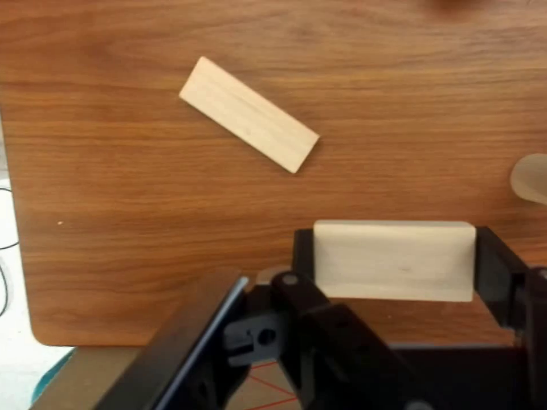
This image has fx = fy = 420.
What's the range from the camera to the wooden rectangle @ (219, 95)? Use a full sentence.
Measured from the camera, the wooden rectangle @ (219, 95) is 266 mm away.
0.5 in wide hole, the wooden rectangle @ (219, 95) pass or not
No.
